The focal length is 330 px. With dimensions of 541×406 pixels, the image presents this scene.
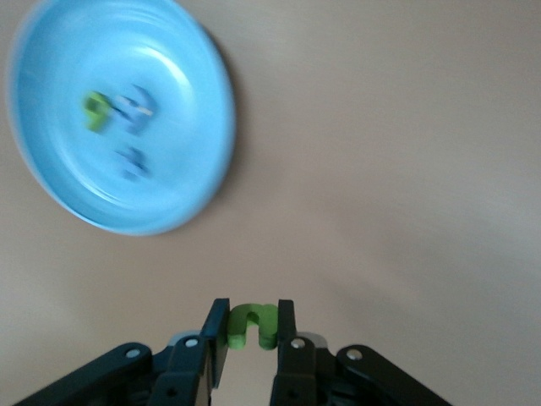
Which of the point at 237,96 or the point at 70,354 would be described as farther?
the point at 70,354

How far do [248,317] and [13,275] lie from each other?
1.139 feet

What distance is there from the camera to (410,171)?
9.89 inches

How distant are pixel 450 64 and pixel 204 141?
19.1cm

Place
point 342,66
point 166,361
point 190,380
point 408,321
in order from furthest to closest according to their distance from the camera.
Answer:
point 408,321
point 342,66
point 166,361
point 190,380

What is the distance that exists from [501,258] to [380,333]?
11.5 cm

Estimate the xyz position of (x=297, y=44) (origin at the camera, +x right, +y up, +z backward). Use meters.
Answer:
(0.019, 0.122, -0.246)

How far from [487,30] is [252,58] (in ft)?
0.542

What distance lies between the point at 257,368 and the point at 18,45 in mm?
353

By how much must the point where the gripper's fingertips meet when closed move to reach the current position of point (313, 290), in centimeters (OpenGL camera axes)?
(4.6, -1.2, -12.7)

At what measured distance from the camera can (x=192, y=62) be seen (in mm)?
255

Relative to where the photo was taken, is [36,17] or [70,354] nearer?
[36,17]

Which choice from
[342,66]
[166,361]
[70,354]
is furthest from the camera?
[70,354]

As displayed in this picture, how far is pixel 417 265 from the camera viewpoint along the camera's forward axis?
0.267 metres

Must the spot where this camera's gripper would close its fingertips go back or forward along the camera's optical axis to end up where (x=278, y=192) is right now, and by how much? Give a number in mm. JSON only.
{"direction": "forward", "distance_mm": 111}

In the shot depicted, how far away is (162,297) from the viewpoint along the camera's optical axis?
325 millimetres

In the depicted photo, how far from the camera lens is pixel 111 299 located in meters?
0.338

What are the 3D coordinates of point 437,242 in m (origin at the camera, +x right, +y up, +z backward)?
(0.131, -0.028, -0.260)

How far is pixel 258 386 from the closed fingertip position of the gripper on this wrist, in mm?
202

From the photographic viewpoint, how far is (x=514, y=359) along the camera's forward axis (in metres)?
0.271

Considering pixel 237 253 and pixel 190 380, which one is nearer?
pixel 190 380

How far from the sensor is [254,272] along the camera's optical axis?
298mm

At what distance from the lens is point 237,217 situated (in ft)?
0.946

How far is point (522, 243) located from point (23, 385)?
21.63 inches

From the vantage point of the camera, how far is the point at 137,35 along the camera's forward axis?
264 millimetres

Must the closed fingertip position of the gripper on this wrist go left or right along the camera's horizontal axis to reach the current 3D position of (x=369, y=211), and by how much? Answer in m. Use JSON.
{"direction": "right", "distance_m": 0.088}

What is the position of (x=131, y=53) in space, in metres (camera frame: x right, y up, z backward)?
(-0.118, 0.127, -0.270)
